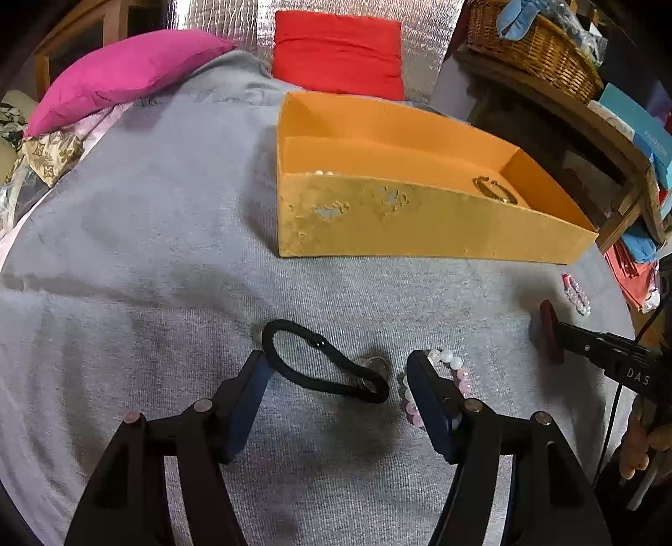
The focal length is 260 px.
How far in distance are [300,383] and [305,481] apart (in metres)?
0.050

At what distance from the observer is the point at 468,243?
0.571ft

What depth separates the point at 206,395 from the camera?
4.25 inches

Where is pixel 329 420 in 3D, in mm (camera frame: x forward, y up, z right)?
(112, -63, -3)

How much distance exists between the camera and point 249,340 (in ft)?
0.424

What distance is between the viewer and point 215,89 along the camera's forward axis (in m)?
0.322

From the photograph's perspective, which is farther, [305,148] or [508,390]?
[305,148]

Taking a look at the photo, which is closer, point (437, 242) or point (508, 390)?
point (508, 390)

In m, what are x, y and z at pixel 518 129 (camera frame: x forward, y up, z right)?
(0.668, 0.616, 0.709)

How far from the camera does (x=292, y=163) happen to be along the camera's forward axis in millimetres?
230

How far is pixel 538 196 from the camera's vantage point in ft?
0.904

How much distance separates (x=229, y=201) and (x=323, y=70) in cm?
60.9

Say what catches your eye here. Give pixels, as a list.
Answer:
- black hair tie (318, 340)
- pink bead bracelet (451, 364)
- red cushion (336, 46)
- wicker basket (533, 46)
- white bead bracelet (321, 173)
- magenta pillow (126, 71)

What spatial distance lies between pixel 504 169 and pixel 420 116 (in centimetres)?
18.5

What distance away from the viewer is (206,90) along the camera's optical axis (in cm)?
31.6

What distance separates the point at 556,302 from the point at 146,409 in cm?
33.2

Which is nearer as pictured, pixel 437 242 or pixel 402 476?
pixel 402 476

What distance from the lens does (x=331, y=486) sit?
9.4 centimetres
